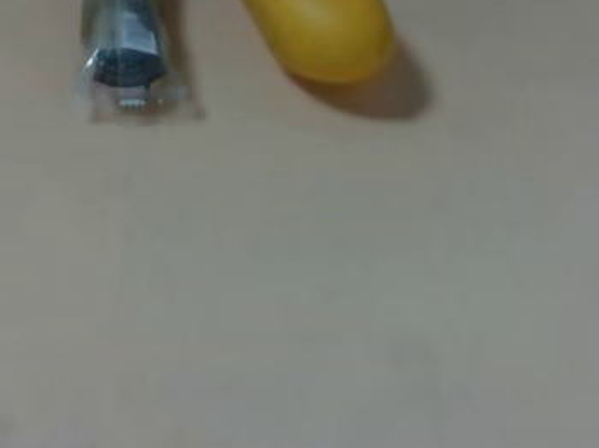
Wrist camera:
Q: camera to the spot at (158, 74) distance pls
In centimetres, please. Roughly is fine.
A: The camera is 53 cm from the spot at (158, 74).
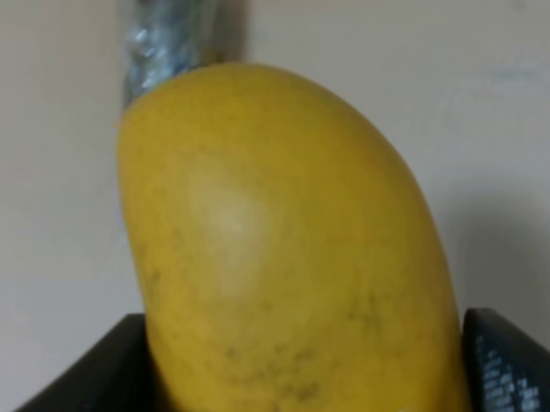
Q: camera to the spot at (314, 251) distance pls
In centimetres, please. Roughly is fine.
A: The camera is 9 cm from the spot at (314, 251).
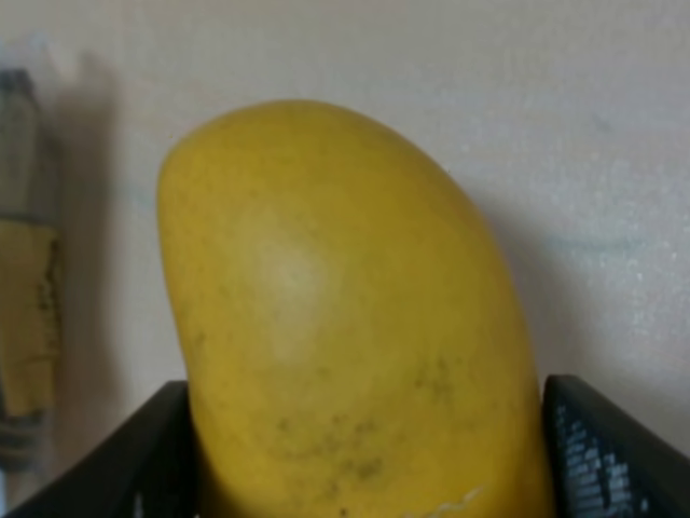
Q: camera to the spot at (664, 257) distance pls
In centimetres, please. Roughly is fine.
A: The camera is 17 cm from the spot at (664, 257).
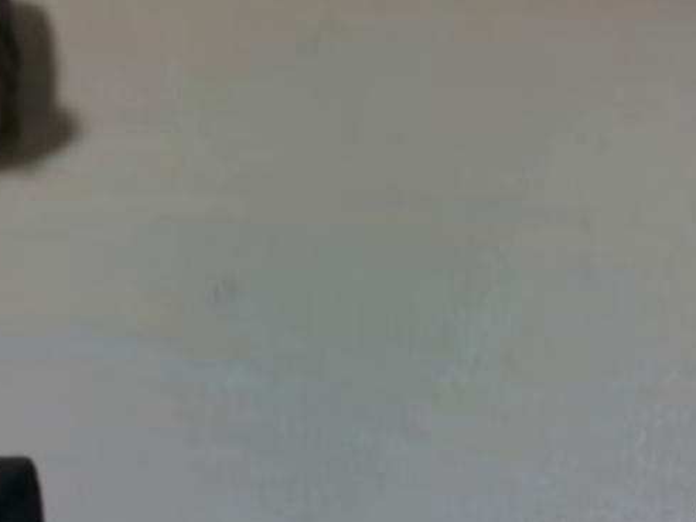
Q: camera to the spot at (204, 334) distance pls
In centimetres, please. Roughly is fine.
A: The camera is 42 cm from the spot at (204, 334).
